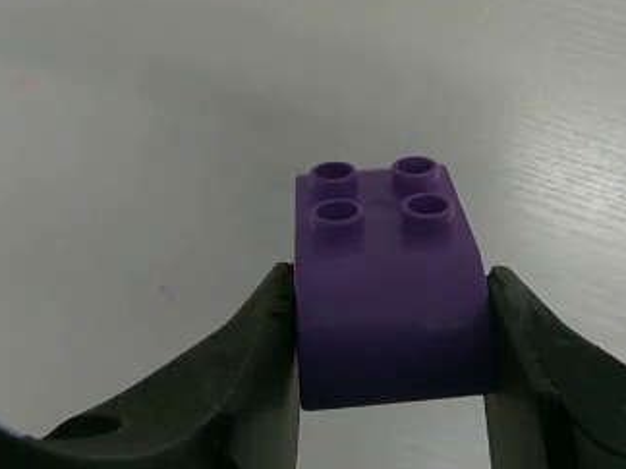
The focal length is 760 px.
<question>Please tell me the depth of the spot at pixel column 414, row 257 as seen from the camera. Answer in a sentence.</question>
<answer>The depth is 13.1 centimeters.</answer>
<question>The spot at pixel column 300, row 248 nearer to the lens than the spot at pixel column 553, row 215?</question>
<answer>Yes.</answer>
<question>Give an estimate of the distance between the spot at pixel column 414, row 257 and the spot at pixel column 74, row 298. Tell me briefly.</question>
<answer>About 24.6 centimeters, straight-line.</answer>
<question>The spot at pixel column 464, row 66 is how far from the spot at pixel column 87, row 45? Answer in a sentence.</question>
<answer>I'd say 16.1 centimeters.</answer>
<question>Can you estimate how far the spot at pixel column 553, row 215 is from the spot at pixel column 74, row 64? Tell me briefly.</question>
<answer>About 21.2 centimeters.</answer>
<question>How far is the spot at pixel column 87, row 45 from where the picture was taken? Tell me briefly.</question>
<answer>About 33.1 centimeters.</answer>
